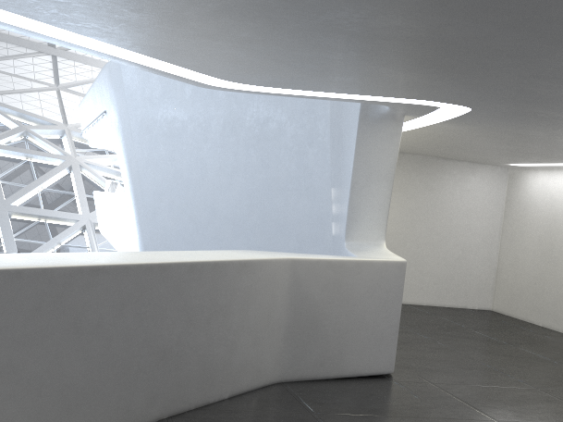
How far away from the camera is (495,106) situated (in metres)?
10.4

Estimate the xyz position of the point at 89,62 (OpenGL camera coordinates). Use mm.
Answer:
(-12203, 9404, -52179)

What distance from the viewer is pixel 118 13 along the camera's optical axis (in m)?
6.60

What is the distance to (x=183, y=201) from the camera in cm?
2034

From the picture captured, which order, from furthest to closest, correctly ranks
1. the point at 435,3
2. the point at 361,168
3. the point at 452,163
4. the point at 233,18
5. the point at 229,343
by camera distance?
the point at 452,163 > the point at 361,168 > the point at 229,343 > the point at 233,18 > the point at 435,3

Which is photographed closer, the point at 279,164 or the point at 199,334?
the point at 199,334

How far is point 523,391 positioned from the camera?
39.3 feet

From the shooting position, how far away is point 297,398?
1009cm

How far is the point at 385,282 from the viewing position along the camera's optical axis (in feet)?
38.8

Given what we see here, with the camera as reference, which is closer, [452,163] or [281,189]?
[281,189]

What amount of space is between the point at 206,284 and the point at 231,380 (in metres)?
1.43

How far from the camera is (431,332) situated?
55.1 ft

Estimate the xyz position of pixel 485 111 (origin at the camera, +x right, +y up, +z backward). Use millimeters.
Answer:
(2709, 1316, -10961)

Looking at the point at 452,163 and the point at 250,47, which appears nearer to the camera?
the point at 250,47

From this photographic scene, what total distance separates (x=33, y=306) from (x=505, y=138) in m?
9.89

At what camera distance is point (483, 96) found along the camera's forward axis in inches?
382

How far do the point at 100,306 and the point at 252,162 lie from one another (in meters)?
11.1

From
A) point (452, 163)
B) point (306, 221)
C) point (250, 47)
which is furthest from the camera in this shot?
point (452, 163)

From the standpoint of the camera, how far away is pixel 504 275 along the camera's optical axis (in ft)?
70.9

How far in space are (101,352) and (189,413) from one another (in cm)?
174

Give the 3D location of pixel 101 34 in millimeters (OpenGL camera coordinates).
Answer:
(-1651, 1611, -7538)

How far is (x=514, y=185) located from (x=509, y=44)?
50.6 feet

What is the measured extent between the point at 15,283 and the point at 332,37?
331 centimetres
